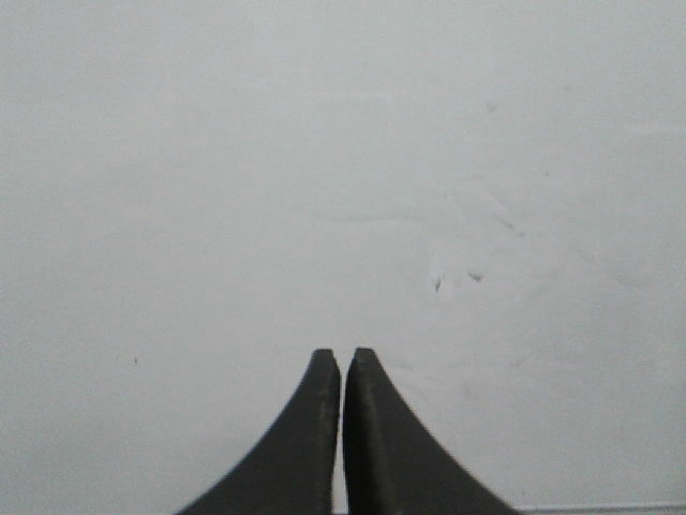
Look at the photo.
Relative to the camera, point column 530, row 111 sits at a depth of 23cm.
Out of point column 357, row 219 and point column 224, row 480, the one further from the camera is point column 357, row 219.
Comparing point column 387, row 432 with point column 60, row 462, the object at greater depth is point column 60, row 462.
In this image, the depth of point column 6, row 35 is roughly 24cm.
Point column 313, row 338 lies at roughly 26cm from the camera.
